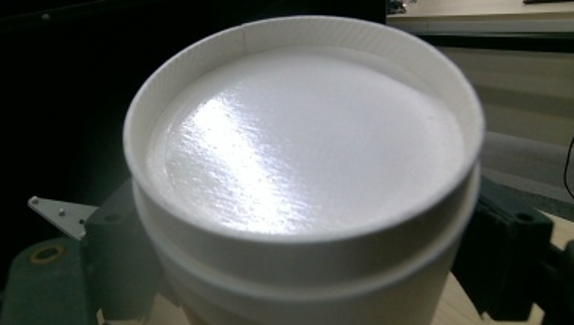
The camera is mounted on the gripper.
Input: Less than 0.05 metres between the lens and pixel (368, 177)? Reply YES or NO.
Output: NO
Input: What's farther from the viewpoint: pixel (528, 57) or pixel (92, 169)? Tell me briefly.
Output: Looking at pixel (528, 57) and pixel (92, 169), the one further back is pixel (528, 57).
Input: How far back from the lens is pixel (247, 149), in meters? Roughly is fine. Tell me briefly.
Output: Pixel (247, 149) has a depth from the camera of 0.07 metres.
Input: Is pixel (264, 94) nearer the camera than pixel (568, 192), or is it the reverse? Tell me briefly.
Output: In the depth comparison of pixel (264, 94) and pixel (568, 192), the closer one is pixel (264, 94).
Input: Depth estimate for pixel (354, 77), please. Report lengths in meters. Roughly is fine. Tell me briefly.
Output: From where the picture was taken, pixel (354, 77) is about 0.08 metres away.
